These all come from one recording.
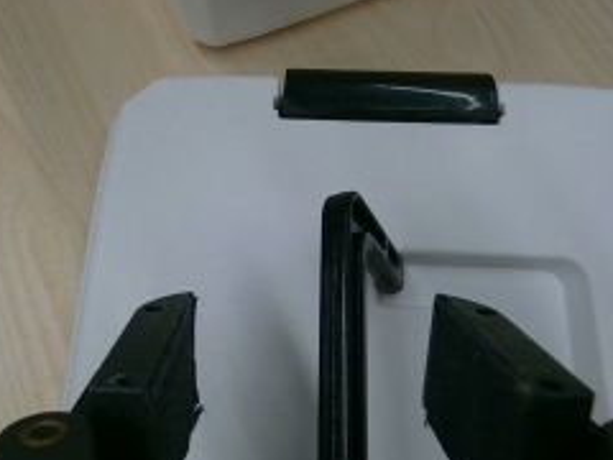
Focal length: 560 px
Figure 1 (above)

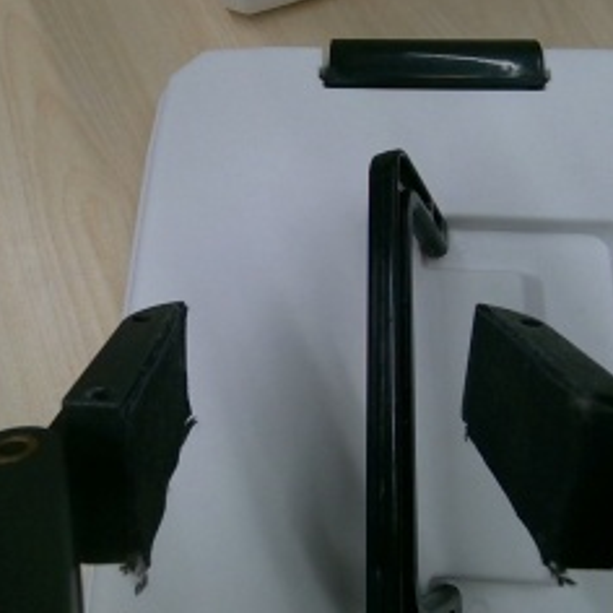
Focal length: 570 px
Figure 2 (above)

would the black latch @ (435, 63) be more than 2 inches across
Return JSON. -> {"value": false}
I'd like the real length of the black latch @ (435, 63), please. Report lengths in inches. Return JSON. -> {"value_in": 2.8}
